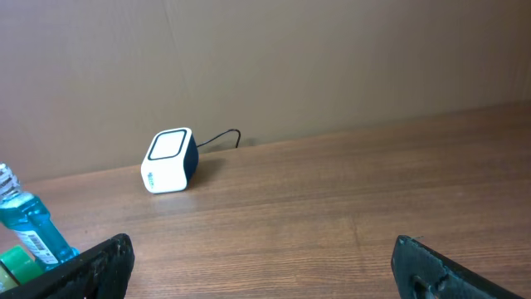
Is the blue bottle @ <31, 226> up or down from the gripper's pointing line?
For pointing at the blue bottle @ <31, 226>, the required vertical shift in the end effector's frame is down.
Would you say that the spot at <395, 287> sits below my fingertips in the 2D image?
Yes.
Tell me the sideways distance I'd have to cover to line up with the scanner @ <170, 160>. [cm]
Lining my fingers up with the scanner @ <170, 160> takes a sideways move of 17.7 cm left.
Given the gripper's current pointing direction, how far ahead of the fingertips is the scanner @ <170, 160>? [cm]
The approach depth from the fingertips to the scanner @ <170, 160> is about 37.9 cm.
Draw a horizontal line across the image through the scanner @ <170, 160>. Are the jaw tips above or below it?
In the image, the jaw tips are below the scanner @ <170, 160>.
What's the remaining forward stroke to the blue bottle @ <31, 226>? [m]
Projected onto the approach axis, the distance from the fingertips to the blue bottle @ <31, 226> comes to 0.173 m.
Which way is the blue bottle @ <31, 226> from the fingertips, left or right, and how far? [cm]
With respect to the gripper tips, the lateral displacement of the blue bottle @ <31, 226> is 27.3 cm left.
